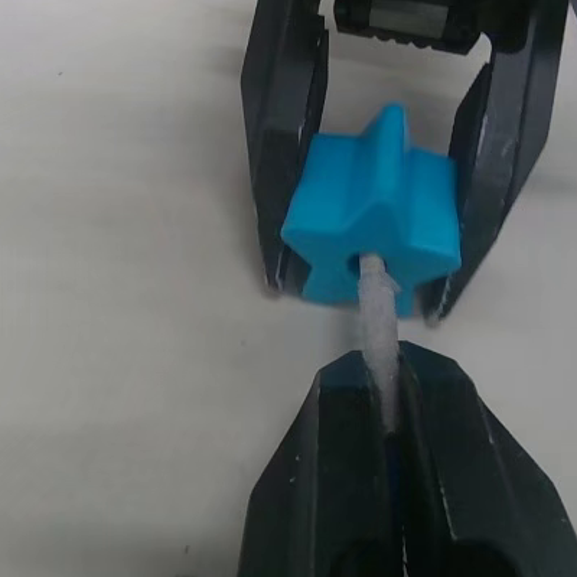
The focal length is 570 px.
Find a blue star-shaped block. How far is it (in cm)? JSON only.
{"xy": [377, 195], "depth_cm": 9.5}
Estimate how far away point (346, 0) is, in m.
0.131
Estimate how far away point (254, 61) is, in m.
0.108
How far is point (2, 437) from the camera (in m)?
0.091
